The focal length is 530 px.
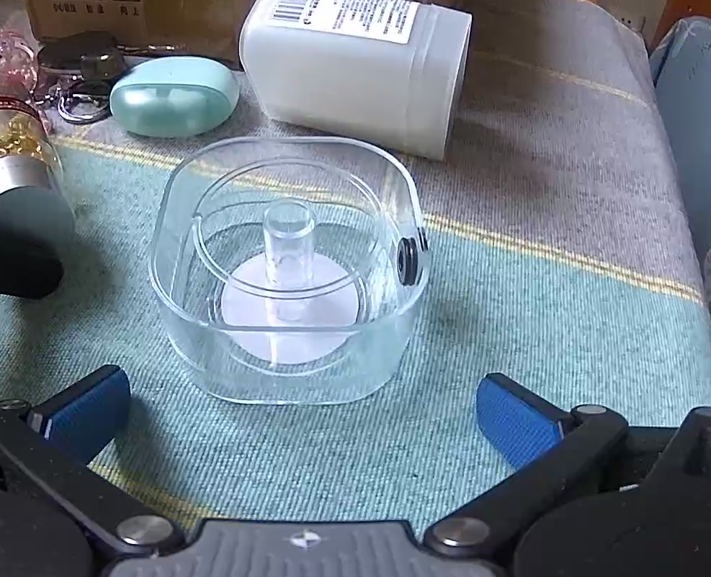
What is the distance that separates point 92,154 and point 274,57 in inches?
3.67

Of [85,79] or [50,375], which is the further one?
[85,79]

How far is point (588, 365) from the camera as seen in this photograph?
6.59 inches

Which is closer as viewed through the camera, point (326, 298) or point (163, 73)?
point (326, 298)

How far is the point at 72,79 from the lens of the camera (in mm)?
227

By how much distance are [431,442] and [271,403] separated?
47 millimetres

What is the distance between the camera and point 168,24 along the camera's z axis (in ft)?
0.791

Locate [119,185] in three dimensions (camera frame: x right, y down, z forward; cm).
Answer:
(-9.5, -4.1, 19.8)

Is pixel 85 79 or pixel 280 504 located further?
pixel 85 79

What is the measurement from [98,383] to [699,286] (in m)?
0.223

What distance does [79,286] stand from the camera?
0.548 ft

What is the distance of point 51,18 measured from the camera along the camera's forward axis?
0.252m

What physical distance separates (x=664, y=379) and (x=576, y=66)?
21.7cm

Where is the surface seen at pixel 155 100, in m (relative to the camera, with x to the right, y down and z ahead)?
(-0.084, -0.080, 0.207)

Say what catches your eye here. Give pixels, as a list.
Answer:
- clear plastic box (287, 262)

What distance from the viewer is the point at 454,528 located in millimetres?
61

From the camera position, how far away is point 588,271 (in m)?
0.193

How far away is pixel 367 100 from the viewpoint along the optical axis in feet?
0.615
